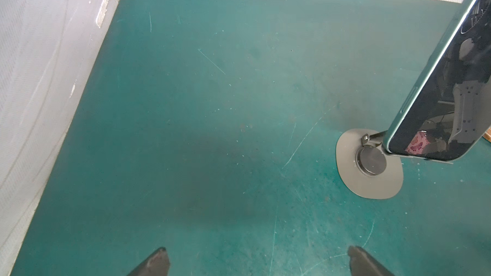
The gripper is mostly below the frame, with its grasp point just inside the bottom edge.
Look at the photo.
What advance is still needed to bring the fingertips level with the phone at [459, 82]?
Roughly 7.2cm.
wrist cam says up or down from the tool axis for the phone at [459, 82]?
Up.
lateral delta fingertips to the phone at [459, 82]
Right 14.0cm.
